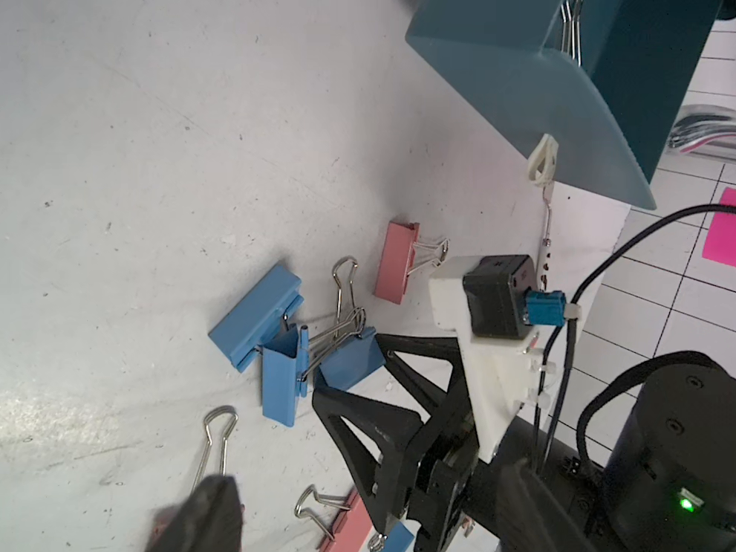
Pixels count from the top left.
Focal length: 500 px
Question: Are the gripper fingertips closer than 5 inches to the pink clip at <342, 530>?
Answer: No

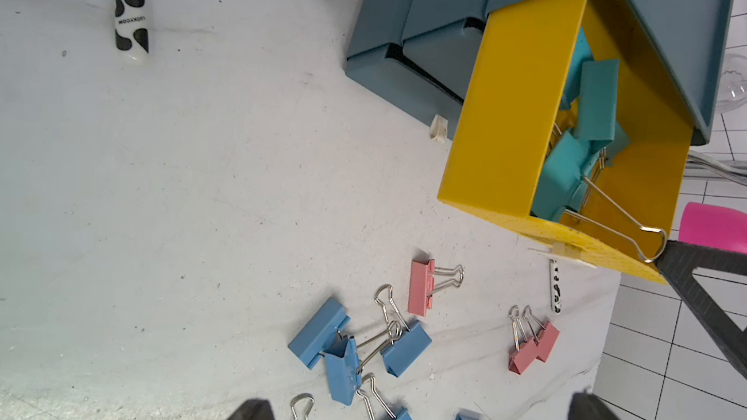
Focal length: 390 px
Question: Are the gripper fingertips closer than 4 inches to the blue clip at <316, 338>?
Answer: No

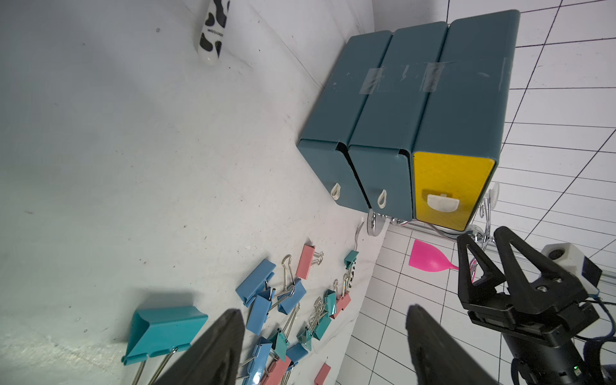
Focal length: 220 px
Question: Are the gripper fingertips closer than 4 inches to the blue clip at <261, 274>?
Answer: No

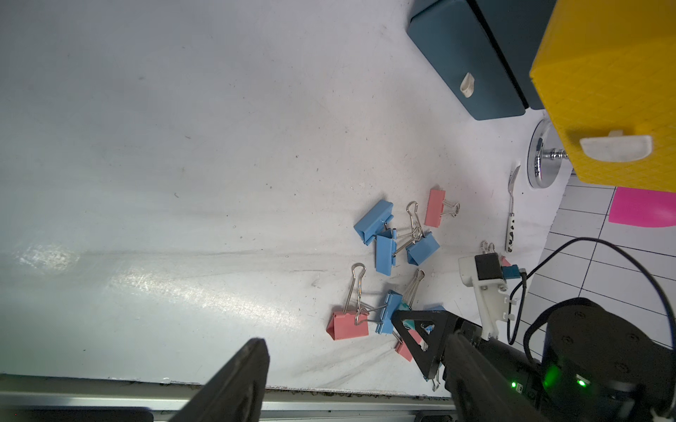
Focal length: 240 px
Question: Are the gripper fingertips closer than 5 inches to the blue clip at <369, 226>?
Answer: No

